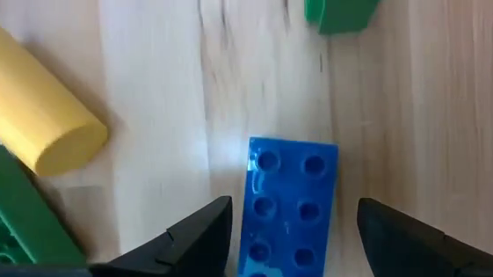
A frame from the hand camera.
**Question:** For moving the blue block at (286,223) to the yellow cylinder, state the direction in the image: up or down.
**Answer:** up

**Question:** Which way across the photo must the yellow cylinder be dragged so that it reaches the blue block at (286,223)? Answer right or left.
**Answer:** right

